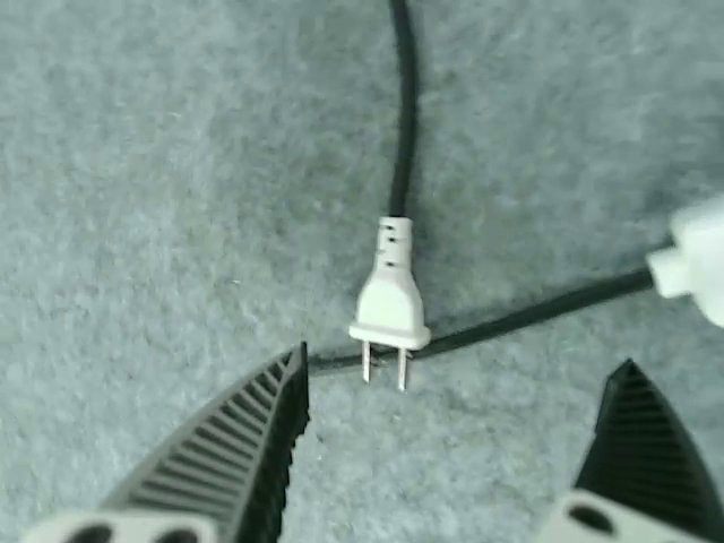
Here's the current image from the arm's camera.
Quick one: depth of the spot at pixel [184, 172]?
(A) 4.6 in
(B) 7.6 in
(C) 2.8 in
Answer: (B)
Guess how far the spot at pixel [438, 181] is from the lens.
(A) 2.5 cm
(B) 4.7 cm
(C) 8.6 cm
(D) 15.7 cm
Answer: (D)
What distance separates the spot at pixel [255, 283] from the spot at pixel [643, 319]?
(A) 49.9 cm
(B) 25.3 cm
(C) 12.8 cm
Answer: (C)
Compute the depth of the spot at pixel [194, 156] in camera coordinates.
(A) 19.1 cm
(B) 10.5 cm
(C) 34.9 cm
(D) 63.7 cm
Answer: (A)
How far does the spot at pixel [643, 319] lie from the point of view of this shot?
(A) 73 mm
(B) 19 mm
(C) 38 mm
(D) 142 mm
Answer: (D)
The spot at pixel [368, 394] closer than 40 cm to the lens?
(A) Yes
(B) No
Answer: (A)
